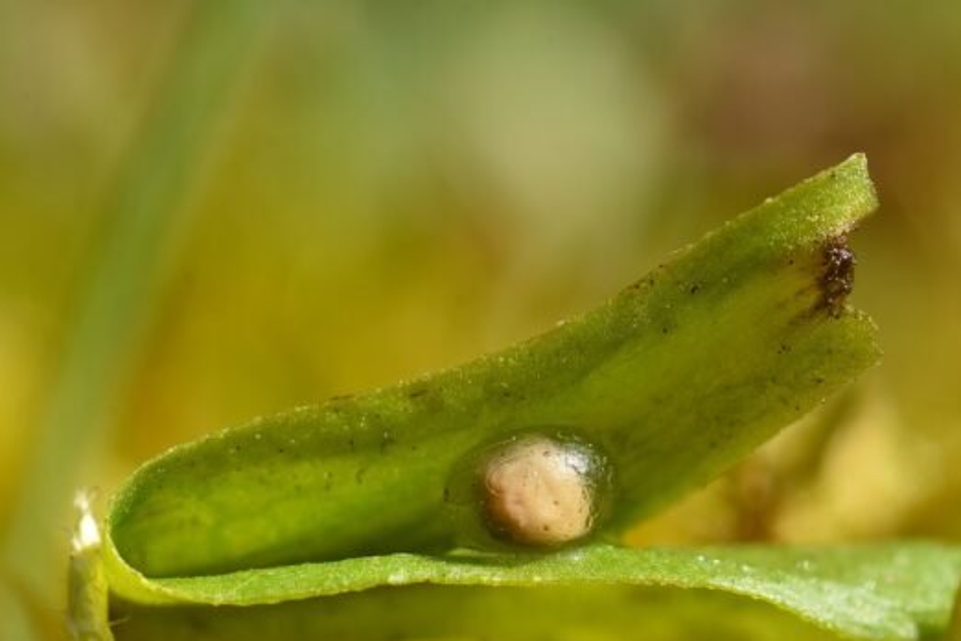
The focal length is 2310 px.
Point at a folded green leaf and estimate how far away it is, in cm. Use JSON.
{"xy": [556, 382], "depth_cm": 3.6}
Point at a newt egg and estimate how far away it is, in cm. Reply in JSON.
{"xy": [540, 490], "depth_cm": 3.6}
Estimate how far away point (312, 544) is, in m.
0.037
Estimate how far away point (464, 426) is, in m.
0.037
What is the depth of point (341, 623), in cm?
3.9
